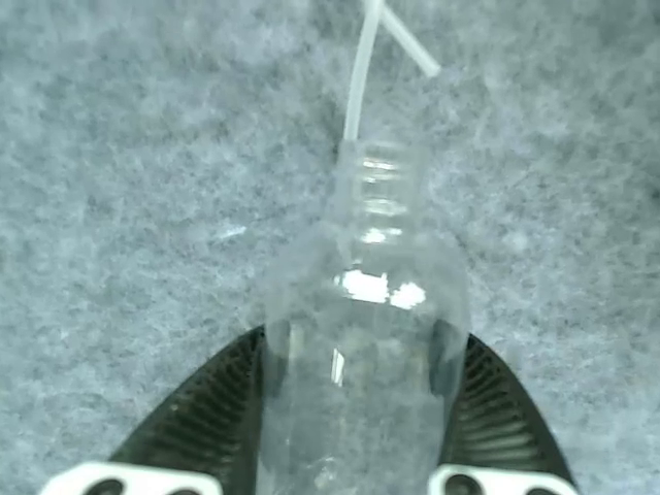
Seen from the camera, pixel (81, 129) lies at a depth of 4.4 in.
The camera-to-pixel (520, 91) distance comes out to 4.3 in.
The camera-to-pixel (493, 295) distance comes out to 4.6 in.
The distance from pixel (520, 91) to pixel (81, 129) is 4.1 in.
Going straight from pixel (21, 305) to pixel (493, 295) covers 4.7 in.
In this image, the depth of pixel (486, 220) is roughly 4.5 in.
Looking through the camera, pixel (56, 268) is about 4.6 in away.
